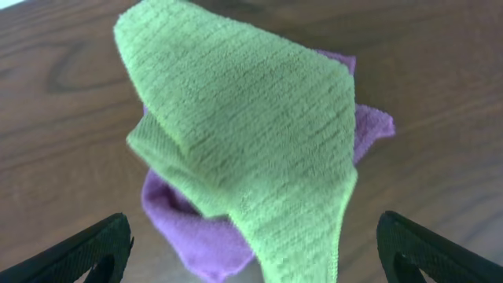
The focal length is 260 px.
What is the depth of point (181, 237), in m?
0.160
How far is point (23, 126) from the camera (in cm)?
21.7
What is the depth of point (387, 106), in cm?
19.1
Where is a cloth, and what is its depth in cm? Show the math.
Location: (244, 133)
Endpoints: (129, 142), (354, 139)
Apparent size = sqrt((354 - 129)^2 + (142 - 139)^2) = 225 px
Real size ≈ 12.9 cm
Depth = focal length * real size / apparent size = 260 * 12.9 / 225 = 14.9 cm
